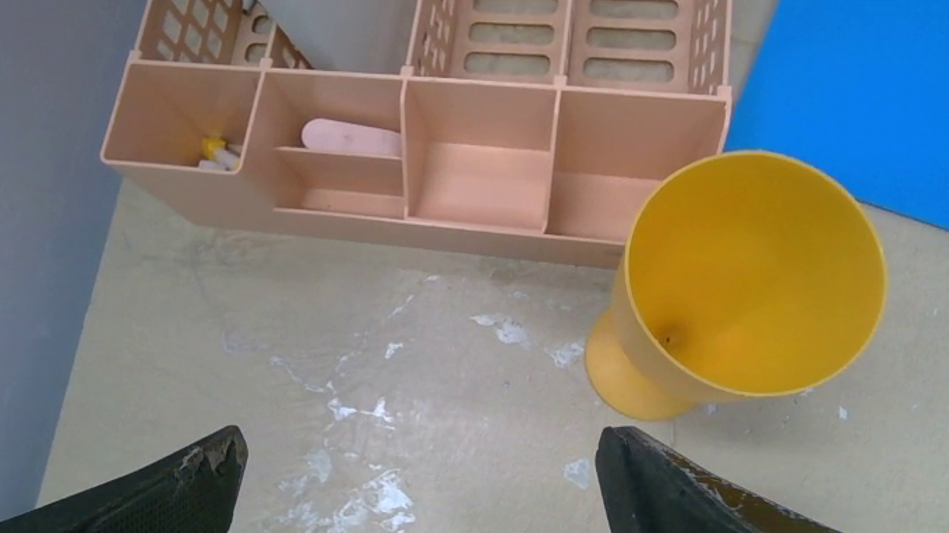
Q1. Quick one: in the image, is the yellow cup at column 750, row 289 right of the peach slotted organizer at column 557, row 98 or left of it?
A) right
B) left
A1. A

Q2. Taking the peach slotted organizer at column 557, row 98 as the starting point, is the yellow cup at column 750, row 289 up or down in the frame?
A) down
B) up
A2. A

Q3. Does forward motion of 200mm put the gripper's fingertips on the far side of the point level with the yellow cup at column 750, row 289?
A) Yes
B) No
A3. A

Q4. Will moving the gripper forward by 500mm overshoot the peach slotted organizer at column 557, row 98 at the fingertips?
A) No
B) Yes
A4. B

